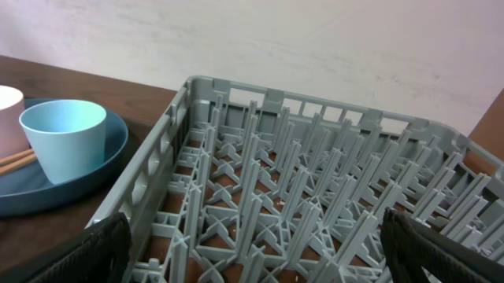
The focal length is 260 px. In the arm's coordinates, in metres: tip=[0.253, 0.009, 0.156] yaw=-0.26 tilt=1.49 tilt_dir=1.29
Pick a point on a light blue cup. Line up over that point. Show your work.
Light blue cup: pixel (61, 123)
Spot straight below the gripper: below the picture
Error right in the picture: about -0.206 m
Error up in the picture: about 0.199 m
Picture right, in the arm's axes = (cos(yaw), sin(yaw)) = (cos(-0.26), sin(-0.26)) = (0.966, -0.257)
Picture up, in the arm's axes = (-sin(yaw), cos(yaw)) = (0.257, 0.966)
Move = error right * picture right + error up * picture up = -0.206 * (0.966, -0.257) + 0.199 * (0.257, 0.966) = (-0.148, 0.245) m
New position = tip + move = (0.253, 0.009) + (-0.148, 0.245) = (0.105, 0.254) m
Distance to move = sqrt((-0.148)^2 + 0.245^2) = 0.286 m
Already lined up (within 0.02 m)? 0.286 >= 0.02, so no
